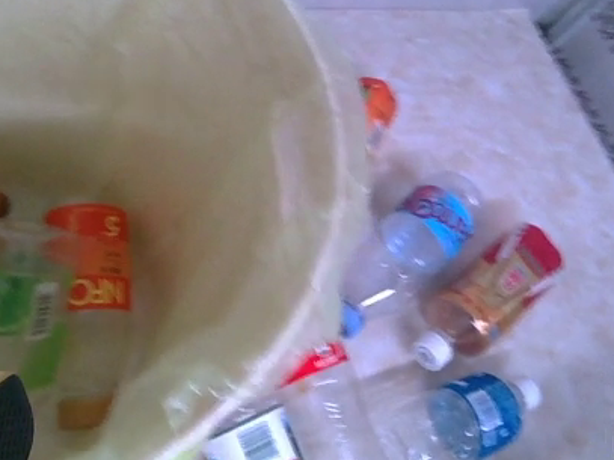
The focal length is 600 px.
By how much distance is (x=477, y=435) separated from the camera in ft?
1.57

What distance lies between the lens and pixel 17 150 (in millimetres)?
411

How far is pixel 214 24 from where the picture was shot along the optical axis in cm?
27.5

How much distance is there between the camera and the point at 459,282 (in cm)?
54.7

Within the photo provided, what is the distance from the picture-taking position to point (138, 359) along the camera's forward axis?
437 millimetres

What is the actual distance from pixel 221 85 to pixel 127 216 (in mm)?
190

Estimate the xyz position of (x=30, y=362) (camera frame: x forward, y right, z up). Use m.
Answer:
(0.360, -0.164, -0.079)

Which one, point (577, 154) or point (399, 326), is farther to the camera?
point (577, 154)

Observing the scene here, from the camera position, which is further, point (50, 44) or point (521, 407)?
point (521, 407)

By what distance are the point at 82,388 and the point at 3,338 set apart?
0.07 m

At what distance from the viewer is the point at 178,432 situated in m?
0.17

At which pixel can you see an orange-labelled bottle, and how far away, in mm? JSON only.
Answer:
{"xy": [91, 276], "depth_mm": 400}

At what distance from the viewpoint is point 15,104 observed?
1.223 ft

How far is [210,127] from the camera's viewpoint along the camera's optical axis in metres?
0.32

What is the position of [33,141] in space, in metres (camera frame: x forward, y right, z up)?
(0.406, -0.187, 0.061)

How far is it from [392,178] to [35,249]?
368 mm

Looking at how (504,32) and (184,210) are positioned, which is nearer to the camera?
(184,210)

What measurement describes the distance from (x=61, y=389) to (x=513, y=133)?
1.897 ft
